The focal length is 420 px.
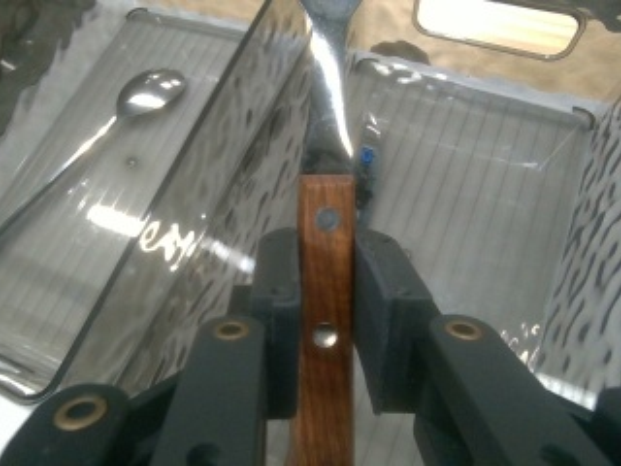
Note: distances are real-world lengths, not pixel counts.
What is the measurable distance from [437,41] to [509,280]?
0.482 ft

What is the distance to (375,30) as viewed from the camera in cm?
26.9

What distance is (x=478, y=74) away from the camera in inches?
10.58

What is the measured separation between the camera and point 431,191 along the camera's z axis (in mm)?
248

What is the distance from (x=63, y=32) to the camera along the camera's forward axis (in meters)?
0.303

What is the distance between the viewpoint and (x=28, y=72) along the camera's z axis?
28.6cm

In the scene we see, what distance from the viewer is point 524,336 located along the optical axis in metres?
0.214

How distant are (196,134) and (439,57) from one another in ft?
0.560

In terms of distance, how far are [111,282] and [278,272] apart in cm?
10.9

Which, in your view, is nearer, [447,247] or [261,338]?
[261,338]

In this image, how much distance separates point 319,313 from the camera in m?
0.086

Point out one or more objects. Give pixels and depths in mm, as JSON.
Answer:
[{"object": "wooden-handled fork", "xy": [325, 263], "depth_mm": 84}]

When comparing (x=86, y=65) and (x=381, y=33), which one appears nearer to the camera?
(x=381, y=33)

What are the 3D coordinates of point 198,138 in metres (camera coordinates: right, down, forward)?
(-0.050, -0.042, 0.184)

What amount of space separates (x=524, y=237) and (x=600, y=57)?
0.333 feet

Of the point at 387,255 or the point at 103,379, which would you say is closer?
the point at 387,255

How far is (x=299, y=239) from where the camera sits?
3.31 inches

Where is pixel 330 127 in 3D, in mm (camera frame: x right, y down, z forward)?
(4, -22, 87)
